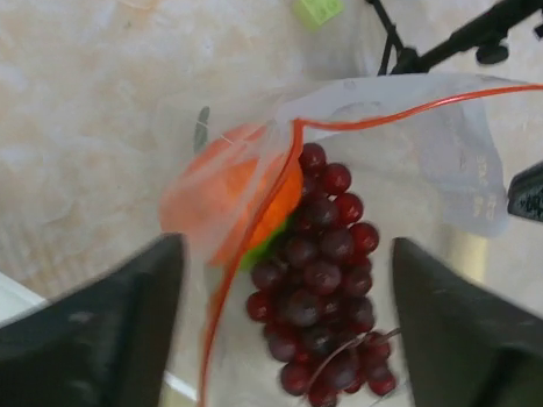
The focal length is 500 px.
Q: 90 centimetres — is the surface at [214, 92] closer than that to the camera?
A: yes
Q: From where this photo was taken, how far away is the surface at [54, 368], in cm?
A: 7.0 centimetres
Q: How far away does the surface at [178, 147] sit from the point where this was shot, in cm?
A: 39.6 centimetres
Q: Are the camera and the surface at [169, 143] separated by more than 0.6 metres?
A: no
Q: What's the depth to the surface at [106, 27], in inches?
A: 15.2 inches
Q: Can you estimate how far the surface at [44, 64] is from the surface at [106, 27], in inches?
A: 2.2 inches
